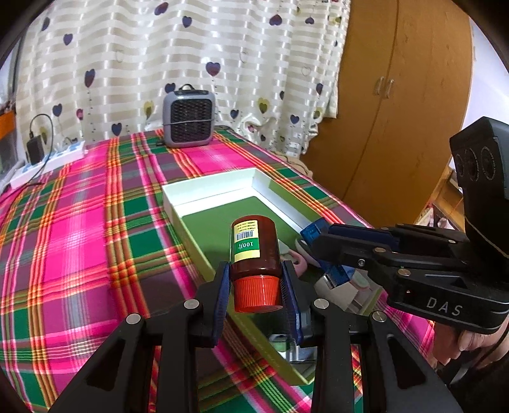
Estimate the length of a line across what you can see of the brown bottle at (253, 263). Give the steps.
Physical size ≈ 2.7 cm
Opposite edges: (231, 264), (280, 263)
Size in pixels = √((280 - 231)² + (264 - 263)²) = 49 px
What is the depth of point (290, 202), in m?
0.259
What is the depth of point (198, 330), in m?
0.066
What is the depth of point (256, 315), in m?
0.155
